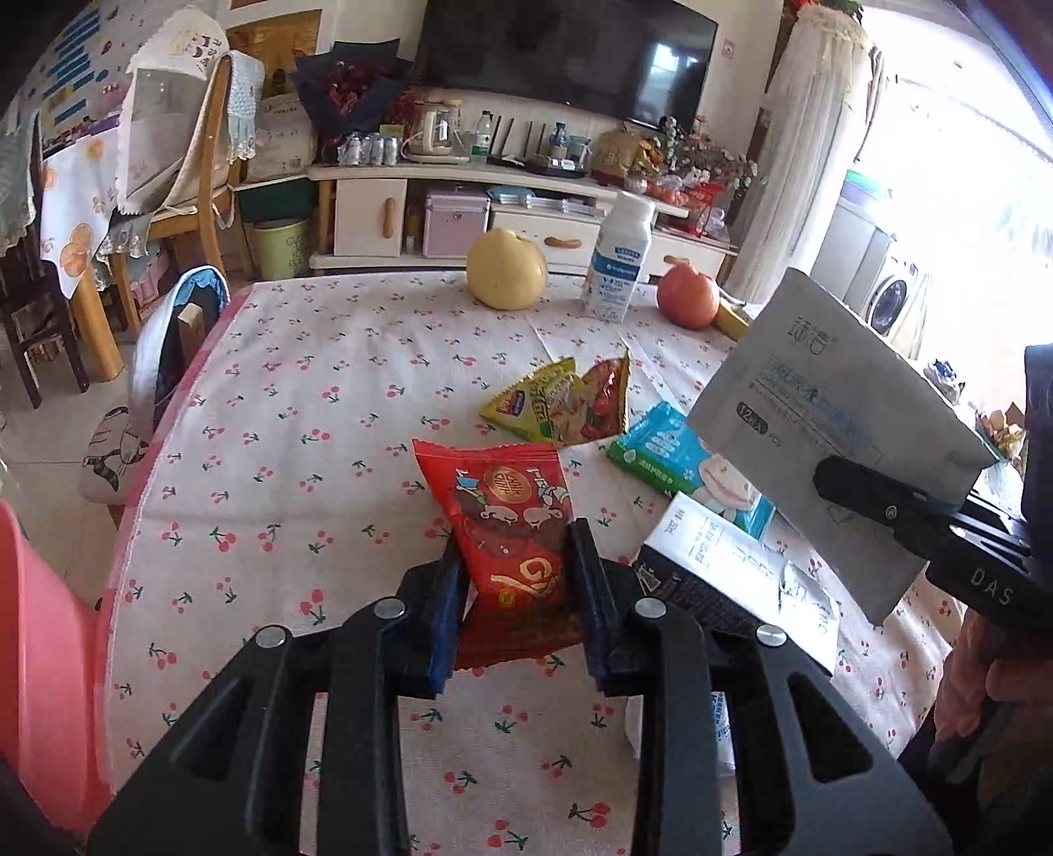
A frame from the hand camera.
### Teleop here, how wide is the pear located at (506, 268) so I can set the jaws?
About 8 centimetres, judging by the image.

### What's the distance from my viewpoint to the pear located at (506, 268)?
The depth is 35 centimetres.

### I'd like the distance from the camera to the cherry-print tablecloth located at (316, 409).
25 centimetres, roughly.

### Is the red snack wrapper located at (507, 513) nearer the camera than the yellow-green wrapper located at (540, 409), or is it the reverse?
The red snack wrapper is the nearer one.

